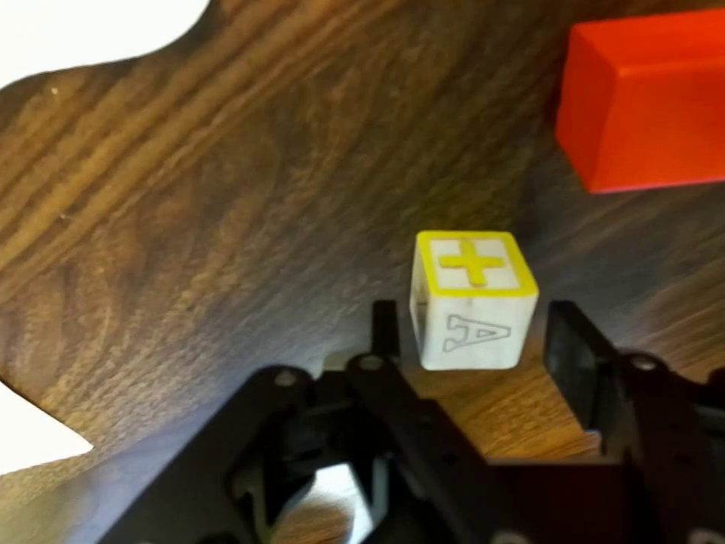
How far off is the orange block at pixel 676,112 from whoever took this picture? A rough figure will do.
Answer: about 4 in
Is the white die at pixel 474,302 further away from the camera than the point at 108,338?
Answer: no
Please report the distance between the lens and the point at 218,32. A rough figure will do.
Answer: about 5 in
